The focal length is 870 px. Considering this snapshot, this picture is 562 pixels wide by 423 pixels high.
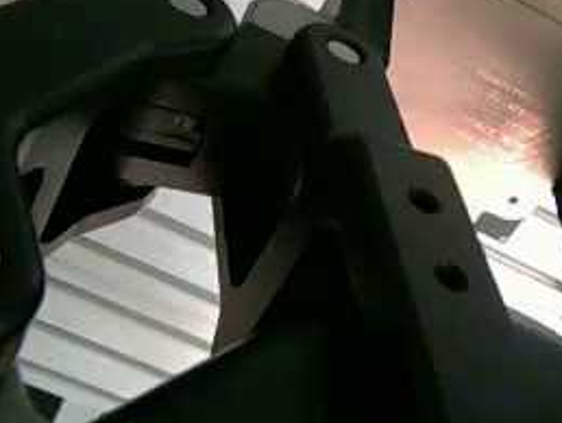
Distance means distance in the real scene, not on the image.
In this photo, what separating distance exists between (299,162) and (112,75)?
0.073ft

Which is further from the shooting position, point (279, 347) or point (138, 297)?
point (138, 297)

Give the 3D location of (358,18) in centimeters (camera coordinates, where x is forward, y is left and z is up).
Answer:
(12.3, -1.1, 2.8)

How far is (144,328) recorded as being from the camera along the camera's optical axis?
57.9cm

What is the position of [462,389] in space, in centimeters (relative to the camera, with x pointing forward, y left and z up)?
(6.7, -1.4, -1.4)

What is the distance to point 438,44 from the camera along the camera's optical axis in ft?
0.449

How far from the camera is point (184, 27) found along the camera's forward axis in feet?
0.336

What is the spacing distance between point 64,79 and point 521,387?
0.052 m

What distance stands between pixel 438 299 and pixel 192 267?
471mm

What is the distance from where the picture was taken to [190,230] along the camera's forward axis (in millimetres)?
523

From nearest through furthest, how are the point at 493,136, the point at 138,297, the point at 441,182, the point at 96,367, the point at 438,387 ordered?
1. the point at 438,387
2. the point at 441,182
3. the point at 493,136
4. the point at 138,297
5. the point at 96,367

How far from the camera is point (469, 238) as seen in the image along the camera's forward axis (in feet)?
0.272

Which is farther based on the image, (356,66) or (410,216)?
(356,66)

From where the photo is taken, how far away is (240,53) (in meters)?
0.109

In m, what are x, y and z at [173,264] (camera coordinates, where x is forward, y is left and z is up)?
(0.542, 0.062, -0.031)

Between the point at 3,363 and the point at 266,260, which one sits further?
the point at 266,260

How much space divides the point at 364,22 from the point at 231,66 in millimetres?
26

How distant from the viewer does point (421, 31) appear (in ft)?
0.446

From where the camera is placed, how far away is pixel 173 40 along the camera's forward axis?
99 millimetres

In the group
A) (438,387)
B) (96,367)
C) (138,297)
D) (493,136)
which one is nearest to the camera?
(438,387)

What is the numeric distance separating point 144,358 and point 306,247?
51.9cm

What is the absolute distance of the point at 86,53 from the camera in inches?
3.64
